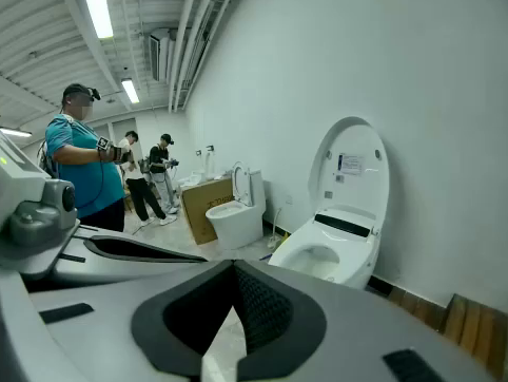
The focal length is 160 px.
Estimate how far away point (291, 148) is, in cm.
110.3
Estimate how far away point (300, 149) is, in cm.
102.7
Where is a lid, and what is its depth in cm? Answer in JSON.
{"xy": [350, 170], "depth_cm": 70.5}
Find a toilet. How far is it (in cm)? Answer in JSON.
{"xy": [235, 221], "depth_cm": 144.2}
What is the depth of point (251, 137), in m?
1.559
